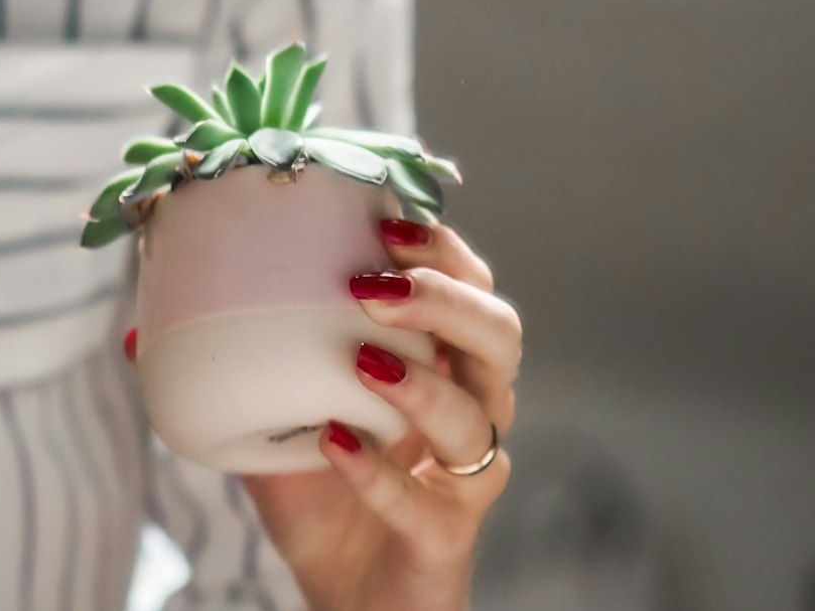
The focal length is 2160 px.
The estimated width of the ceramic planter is 7.9 centimeters.
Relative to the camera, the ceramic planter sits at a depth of 57.3 centimeters.
